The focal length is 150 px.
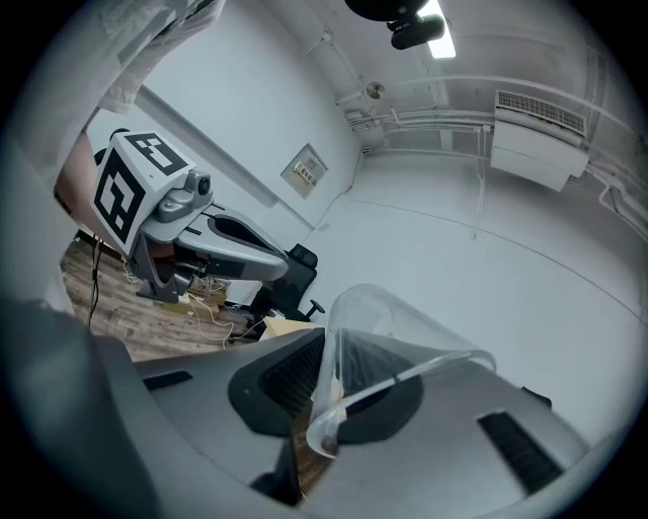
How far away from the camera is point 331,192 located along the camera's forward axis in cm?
200.9

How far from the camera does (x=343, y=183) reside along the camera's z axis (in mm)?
2070

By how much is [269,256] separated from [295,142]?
1.849 meters

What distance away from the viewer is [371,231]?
1629 mm

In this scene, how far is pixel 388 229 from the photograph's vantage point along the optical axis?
1512 millimetres

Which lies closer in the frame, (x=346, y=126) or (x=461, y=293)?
(x=461, y=293)

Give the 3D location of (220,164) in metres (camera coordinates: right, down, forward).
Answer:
(-1.002, -0.880, 1.152)

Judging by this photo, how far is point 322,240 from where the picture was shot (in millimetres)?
2018

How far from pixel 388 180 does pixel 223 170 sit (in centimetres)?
187.3

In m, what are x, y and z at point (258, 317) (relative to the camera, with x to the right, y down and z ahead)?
(-0.547, 0.497, 1.144)

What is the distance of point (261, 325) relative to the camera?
1117mm

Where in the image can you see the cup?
(396, 334)

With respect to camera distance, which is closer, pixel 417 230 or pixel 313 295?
pixel 417 230

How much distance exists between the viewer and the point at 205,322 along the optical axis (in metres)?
1.180

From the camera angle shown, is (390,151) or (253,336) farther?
(390,151)

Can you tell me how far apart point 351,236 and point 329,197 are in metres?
0.690

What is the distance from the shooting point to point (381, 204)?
1.684 m

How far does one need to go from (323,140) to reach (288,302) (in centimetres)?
194.7
